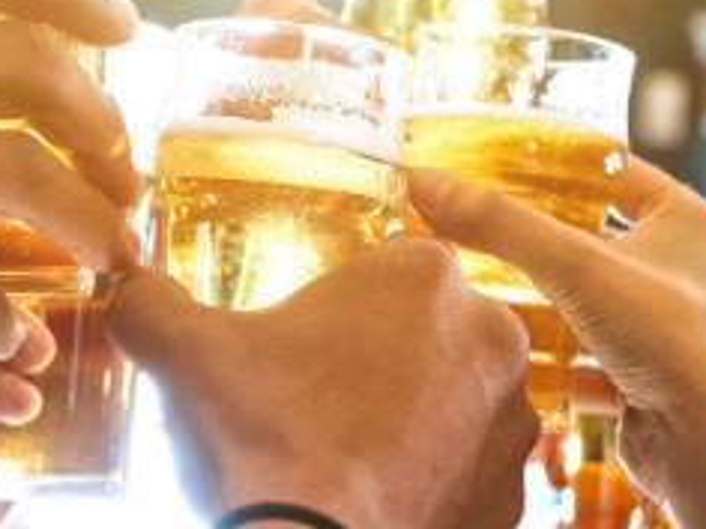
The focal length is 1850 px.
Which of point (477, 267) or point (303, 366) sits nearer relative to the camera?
point (303, 366)

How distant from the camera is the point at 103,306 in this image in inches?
46.2

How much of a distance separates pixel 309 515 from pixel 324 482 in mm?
24

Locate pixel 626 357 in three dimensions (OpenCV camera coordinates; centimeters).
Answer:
(15, 5, 98)

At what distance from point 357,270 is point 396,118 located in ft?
0.69

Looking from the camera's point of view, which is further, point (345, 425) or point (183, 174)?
point (183, 174)

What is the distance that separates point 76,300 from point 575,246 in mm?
356

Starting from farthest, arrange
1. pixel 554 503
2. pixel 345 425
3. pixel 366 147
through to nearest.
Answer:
pixel 554 503
pixel 366 147
pixel 345 425

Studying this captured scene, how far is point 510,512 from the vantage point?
0.93 m

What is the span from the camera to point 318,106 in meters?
1.08

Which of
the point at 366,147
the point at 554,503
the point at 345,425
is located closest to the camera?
the point at 345,425

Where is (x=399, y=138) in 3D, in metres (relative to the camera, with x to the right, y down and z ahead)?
(0.03, -0.08, 1.14)

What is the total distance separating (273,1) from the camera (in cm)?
140

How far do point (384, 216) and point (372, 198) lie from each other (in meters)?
0.02

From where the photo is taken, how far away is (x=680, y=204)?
1.11 m

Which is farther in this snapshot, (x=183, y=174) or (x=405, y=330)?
(x=183, y=174)

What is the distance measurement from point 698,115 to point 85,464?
6.86 m

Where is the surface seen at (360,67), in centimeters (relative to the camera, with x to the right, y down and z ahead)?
(0, -12, 109)

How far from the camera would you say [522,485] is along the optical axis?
3.09 ft

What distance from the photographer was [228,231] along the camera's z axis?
3.62 feet

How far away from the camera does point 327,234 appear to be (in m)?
1.09

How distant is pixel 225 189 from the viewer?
3.61 feet

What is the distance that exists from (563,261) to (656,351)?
2.7 inches
